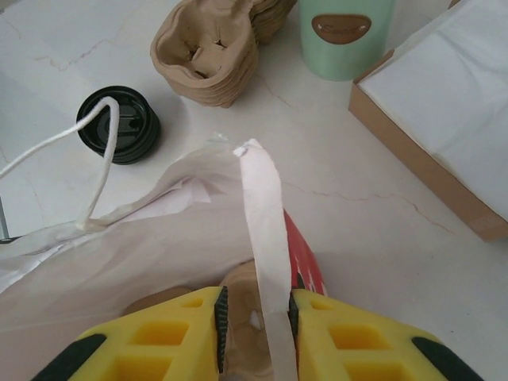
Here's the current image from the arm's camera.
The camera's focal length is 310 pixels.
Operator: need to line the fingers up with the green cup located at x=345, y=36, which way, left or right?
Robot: right
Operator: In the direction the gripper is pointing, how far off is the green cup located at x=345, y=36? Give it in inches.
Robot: about 11.5 in
